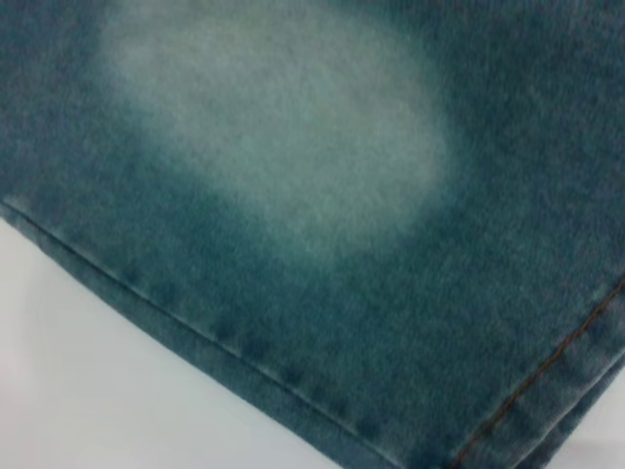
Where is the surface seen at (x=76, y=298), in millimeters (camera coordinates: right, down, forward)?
(-111, 28, 272)

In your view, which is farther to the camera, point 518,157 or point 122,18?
point 122,18

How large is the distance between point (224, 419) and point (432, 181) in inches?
4.91

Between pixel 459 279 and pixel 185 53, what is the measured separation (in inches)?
6.12

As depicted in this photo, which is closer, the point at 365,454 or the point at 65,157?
the point at 365,454

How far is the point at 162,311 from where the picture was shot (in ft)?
0.83

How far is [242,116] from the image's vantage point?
25.1 cm

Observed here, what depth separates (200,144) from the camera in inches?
10.12

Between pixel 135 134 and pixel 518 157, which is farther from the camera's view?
pixel 135 134

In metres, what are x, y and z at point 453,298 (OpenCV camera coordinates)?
(0.048, 0.022, 0.211)

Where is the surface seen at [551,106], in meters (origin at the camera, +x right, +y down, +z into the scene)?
(0.080, -0.045, 0.206)

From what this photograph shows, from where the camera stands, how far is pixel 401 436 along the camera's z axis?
0.21 m

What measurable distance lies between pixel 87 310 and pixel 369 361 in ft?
0.44

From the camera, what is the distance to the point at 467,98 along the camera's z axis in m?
0.22

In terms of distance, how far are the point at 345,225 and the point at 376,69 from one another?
0.202 feet

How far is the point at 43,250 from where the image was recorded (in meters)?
0.28

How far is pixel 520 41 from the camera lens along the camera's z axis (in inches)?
8.23

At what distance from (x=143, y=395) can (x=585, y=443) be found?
172 mm

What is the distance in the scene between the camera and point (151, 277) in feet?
0.84

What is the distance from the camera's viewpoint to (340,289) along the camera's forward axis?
22.7cm

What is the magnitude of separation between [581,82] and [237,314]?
15.2 centimetres
